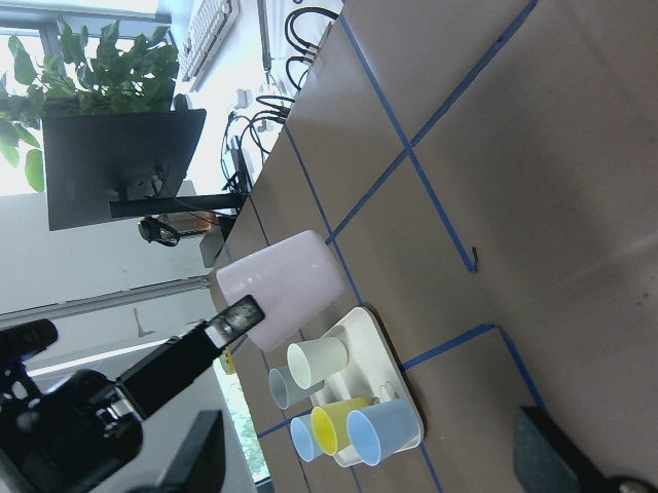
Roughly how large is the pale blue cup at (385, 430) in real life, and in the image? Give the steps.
Actual size ≈ 10.1 cm
Opposite edges: (352, 442), (416, 420)
Apparent size = √((416 − 352)² + (442 − 420)²) = 68 px
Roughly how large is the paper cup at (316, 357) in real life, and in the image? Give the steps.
Actual size ≈ 10.5 cm
Opposite edges: (290, 370), (343, 344)
Apparent size = √((343 − 290)² + (370 − 344)²) = 59 px
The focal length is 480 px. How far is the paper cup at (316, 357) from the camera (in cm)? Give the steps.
Depth = focal length × actual size ÷ apparent size = 480 × 10.5 ÷ 59 = 85.4 cm
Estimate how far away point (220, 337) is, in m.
0.334
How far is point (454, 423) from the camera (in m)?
0.631
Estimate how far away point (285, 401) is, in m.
0.895
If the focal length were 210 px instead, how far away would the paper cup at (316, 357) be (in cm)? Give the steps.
Depth = focal length × actual size ÷ apparent size = 210 × 10.5 ÷ 59 = 37.4 cm
